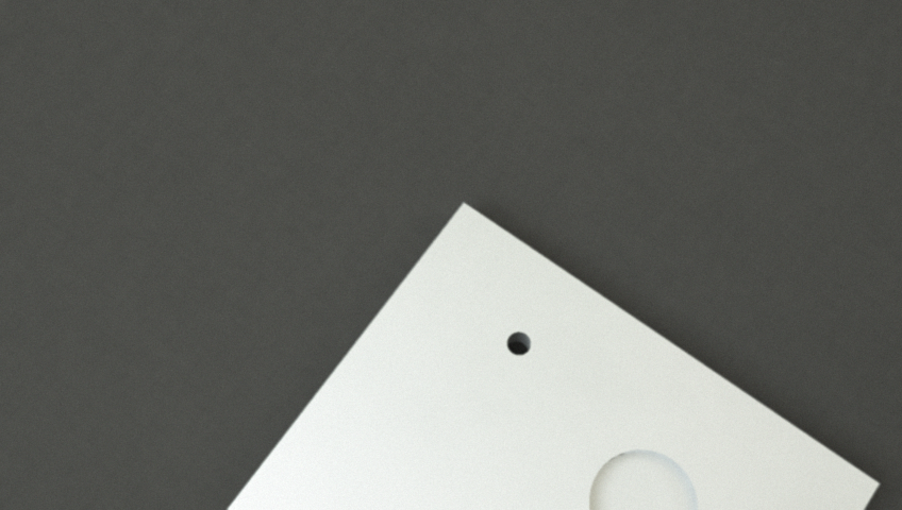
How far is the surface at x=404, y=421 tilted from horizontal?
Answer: 0 deg
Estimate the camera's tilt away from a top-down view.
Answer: 18 deg
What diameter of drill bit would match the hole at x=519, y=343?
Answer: 0.7 cm
